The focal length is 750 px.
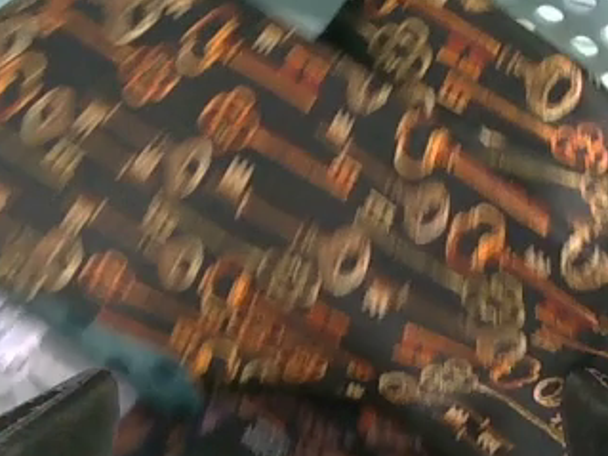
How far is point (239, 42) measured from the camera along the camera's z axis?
16.2cm

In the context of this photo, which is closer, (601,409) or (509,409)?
(601,409)

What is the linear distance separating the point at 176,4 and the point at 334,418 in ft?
0.320

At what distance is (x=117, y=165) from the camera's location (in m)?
0.162

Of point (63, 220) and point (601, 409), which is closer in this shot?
point (601, 409)

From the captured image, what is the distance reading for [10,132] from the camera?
0.161 metres

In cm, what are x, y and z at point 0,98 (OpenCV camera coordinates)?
(-6.2, -2.6, 16.1)

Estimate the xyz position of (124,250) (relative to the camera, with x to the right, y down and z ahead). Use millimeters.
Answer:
(-38, 5, 163)

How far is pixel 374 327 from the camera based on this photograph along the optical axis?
0.169 meters

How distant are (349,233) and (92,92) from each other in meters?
0.061

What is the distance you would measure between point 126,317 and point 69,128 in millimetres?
42

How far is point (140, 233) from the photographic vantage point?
163mm

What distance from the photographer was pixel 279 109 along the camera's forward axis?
16.2 cm

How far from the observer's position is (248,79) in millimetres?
162

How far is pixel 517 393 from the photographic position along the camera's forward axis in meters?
0.169

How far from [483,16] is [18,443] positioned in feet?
0.396

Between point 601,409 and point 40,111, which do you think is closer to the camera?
point 601,409

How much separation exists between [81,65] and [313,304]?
0.230ft

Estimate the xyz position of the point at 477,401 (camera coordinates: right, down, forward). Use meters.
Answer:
(0.041, 0.041, 0.172)

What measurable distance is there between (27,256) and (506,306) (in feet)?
0.341

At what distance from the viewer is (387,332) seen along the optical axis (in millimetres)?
169
